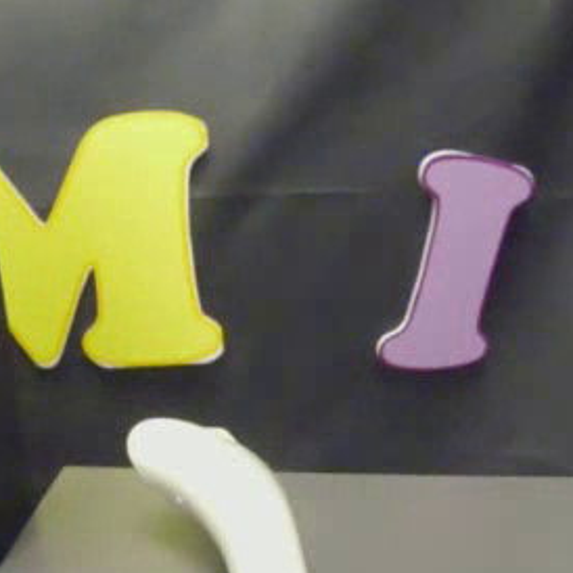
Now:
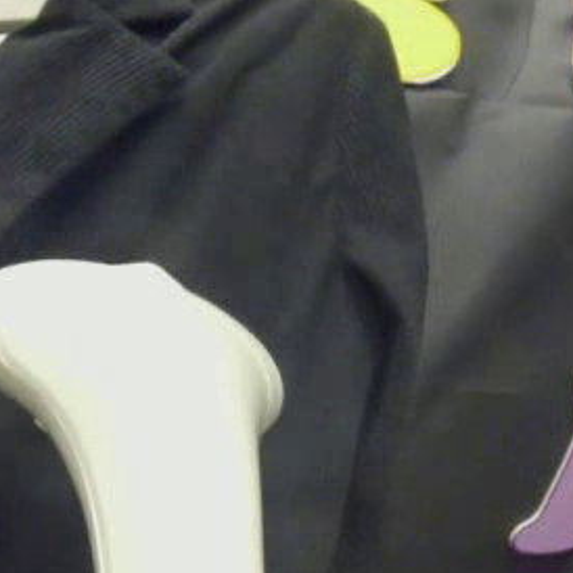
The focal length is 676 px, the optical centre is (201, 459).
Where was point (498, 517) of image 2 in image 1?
[361, 328]
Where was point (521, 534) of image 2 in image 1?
[390, 346]
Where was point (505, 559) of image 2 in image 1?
[379, 375]
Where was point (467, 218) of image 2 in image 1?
[254, 31]
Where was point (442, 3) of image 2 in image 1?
out of view
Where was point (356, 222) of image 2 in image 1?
out of view
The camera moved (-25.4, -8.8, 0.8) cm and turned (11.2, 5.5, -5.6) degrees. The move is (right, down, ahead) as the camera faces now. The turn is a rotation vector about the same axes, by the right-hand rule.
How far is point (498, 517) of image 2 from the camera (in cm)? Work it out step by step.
Same point in image 1: (361, 328)
Lens distortion: too large to triangulate
Depth ~ 77.1 cm
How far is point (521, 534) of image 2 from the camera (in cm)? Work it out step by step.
Same point in image 1: (390, 346)
Lens distortion: too large to triangulate
Depth ~ 78.5 cm
